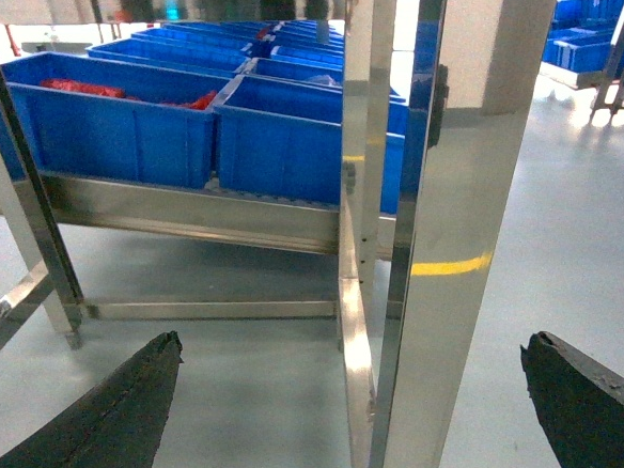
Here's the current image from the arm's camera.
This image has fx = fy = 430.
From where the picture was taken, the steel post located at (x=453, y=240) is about 0.19 m away.
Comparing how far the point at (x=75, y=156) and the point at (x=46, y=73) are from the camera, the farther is the point at (x=46, y=73).
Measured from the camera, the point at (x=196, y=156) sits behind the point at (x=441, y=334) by 0.65 m.
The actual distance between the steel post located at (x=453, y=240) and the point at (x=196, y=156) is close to 0.75 m.
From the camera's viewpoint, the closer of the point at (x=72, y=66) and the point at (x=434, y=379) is the point at (x=434, y=379).
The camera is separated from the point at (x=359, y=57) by 0.64 m.
